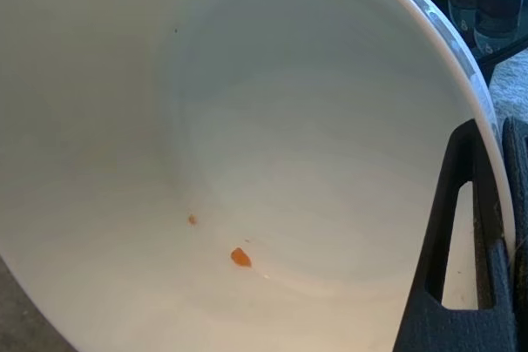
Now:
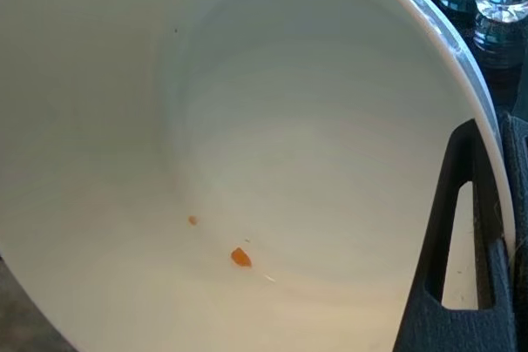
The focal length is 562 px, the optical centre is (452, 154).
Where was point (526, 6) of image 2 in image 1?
out of view
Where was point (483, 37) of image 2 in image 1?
out of view
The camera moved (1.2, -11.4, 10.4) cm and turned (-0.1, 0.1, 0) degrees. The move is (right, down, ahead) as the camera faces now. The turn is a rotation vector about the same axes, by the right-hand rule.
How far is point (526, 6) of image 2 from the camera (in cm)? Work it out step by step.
Match in image 1: out of view, so can't triangulate
Depth by eye ≈ 60.0 cm
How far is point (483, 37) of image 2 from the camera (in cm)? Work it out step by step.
Match in image 1: out of view, so can't triangulate
Depth by eye ≈ 61.2 cm
